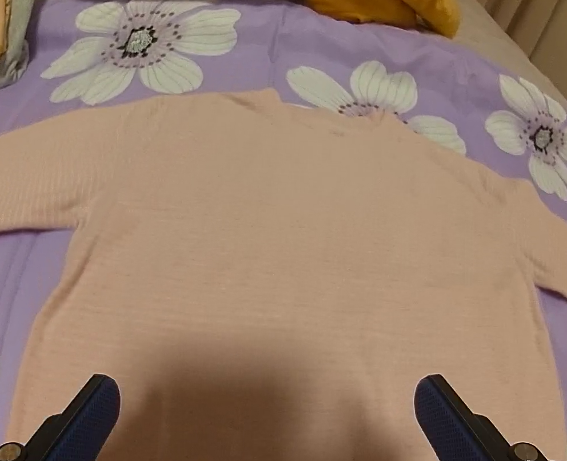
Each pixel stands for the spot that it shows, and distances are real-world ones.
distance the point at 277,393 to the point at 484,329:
0.160 m.
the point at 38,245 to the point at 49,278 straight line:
0.031 m.
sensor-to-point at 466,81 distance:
0.410 m.
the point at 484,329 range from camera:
0.221 m.
